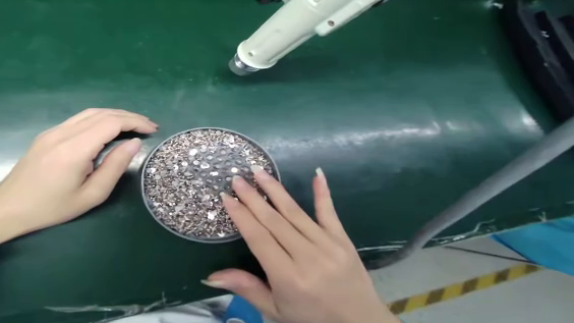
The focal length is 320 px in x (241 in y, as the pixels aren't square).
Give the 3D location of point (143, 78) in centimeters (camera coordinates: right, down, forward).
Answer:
(-12.7, -9.8, 26.7)

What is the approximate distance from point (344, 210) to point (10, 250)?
28.4 cm

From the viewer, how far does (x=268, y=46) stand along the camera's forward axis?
0.735 feet

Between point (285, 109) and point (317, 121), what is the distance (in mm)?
38

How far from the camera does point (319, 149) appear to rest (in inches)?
13.85

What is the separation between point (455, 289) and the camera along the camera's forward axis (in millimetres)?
1593

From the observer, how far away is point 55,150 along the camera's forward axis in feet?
0.570

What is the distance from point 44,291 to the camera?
0.731ft

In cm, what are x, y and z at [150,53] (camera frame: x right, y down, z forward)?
(-12.3, -13.3, 27.1)

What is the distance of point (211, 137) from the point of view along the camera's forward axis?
11.00 inches

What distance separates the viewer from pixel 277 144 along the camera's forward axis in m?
0.330

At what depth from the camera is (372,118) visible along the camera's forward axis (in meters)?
0.389

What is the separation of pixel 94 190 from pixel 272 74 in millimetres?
233

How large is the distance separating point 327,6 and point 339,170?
220mm

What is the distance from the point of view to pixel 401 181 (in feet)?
1.295

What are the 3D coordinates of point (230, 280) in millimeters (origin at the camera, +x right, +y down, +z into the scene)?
(-39, 99, 237)
